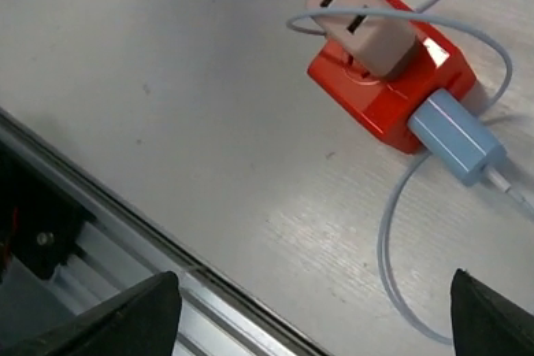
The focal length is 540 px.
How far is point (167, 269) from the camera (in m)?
0.394
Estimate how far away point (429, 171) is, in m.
0.319
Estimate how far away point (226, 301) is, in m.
0.374
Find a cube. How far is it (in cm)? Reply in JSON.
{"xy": [389, 78], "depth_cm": 26.5}
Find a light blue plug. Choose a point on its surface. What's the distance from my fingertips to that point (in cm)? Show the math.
Where the fingertips would meet: pixel (312, 286), depth ≈ 14.9 cm
Light blue plug: pixel (458, 140), depth ≈ 26.3 cm
Ahead = object depth − fingertip depth = 26.3 − 14.9 = 11.4 cm
Right of the fingertips ≈ 6.7 cm
Down from the fingertips ≈ -5.7 cm
Distance = √(ahead² + right² + down²) = √(11.4² + 6.7² + (-5.7)²) = 14.4 cm
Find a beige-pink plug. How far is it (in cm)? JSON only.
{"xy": [355, 23], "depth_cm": 23.0}
